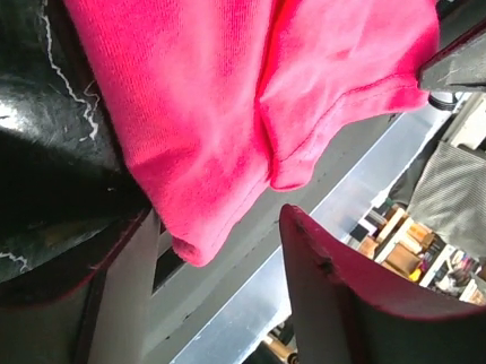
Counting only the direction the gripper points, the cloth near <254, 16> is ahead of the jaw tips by 1.8 centimeters.
